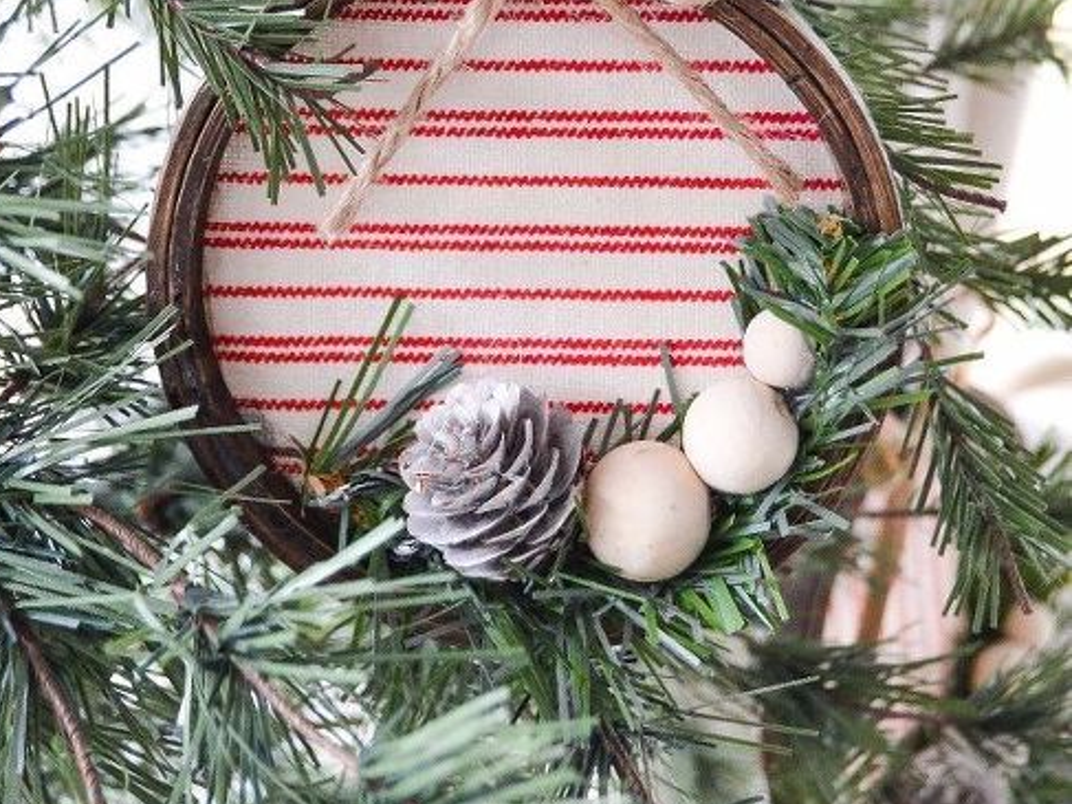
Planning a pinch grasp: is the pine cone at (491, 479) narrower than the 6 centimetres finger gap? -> yes
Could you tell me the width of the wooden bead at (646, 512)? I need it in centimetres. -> 1.9
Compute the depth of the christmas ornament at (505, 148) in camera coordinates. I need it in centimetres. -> 30.7
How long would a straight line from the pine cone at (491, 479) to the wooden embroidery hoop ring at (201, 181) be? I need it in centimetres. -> 5.6
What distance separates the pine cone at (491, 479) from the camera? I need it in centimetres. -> 28.7
